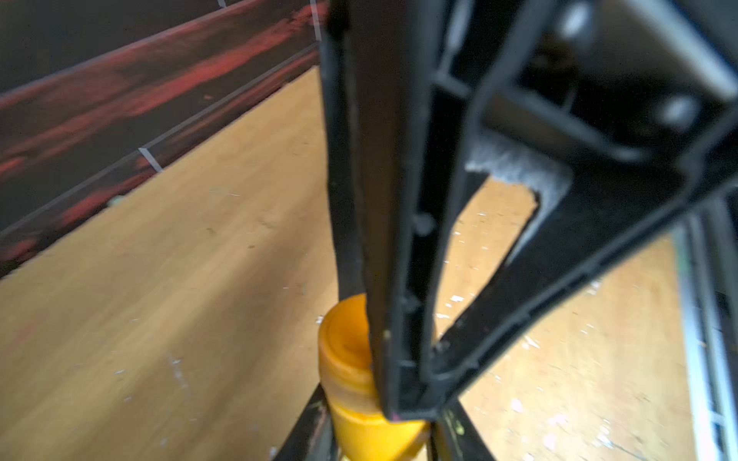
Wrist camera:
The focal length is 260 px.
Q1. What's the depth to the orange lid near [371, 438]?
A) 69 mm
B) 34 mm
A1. A

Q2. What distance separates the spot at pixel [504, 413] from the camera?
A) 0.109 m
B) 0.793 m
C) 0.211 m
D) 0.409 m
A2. C

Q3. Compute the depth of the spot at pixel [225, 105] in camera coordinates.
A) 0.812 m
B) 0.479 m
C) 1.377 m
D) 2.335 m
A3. B

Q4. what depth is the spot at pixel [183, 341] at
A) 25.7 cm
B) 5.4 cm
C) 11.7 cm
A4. A

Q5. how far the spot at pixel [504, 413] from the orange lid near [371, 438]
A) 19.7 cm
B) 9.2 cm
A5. A

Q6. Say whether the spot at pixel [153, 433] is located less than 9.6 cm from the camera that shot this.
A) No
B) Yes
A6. A

